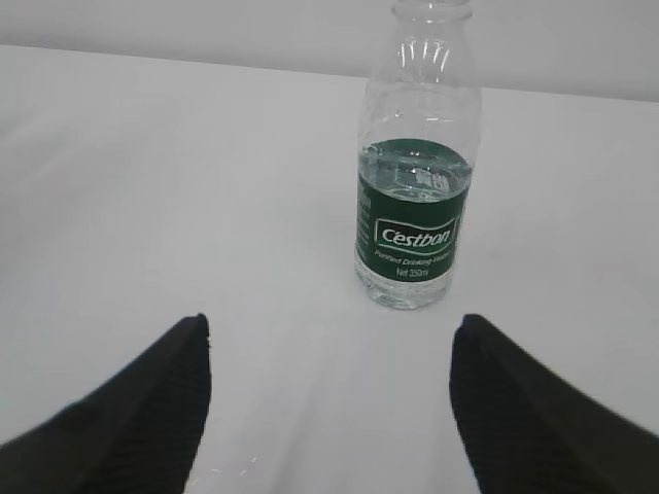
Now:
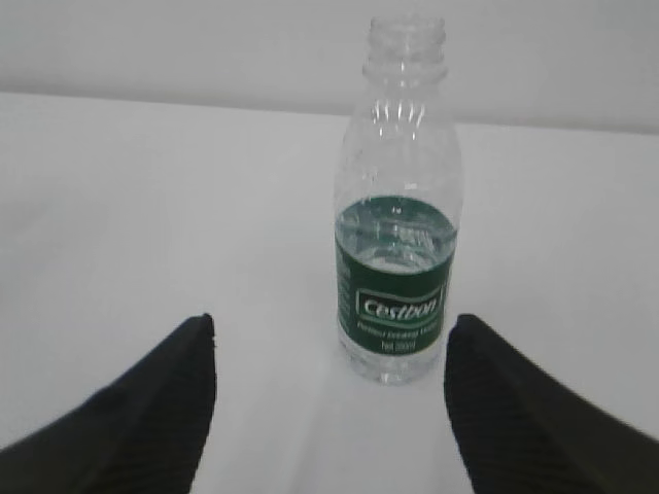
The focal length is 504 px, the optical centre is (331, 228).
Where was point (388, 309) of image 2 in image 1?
[405, 237]
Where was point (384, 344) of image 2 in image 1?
[399, 270]
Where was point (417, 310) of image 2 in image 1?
[432, 239]
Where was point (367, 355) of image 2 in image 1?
[382, 281]
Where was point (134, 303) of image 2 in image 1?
[167, 234]
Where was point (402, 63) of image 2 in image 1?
[429, 3]
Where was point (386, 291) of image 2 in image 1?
[404, 221]
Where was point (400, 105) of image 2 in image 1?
[425, 44]
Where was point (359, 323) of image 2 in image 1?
[377, 251]
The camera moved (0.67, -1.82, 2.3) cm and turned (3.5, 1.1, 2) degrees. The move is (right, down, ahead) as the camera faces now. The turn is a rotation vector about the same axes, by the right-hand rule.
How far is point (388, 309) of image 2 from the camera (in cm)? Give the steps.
In image 1: (405, 237)
Lens distortion: small
Corrected for the turn = (405, 237) rotated by (-3.5, -1.1, -2) degrees = (396, 265)
Parallax in y = 265 − 309 = -44 px
Pixels from centre = 265 − 228 = 37 px
Depth = (focal length × move down − pixels from centre × move ahead) ÷ parallax = (504 × (-1.82) − 37 × 2.3) ÷ (-44) = (-917.28 − 85.1) ÷ (-44) = -1002.38 ÷ (-44) = 22.8 cm
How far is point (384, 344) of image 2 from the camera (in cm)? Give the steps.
In image 1: (399, 270)
Lens distortion: small
Corrected for the turn = (399, 270) rotated by (-3.5, -1.1, -2) degrees = (392, 299)
Parallax in y = 299 − 344 = -45 px
Pixels from centre = 299 − 228 = 71 px
Depth = (focal length × move down − pixels from centre × move ahead) ÷ parallax = (504 × (-1.82) − 71 × 2.3) ÷ (-45) = (-917.28 − 163.3) ÷ (-45) = -1080.58 ÷ (-45) = 24.0 cm
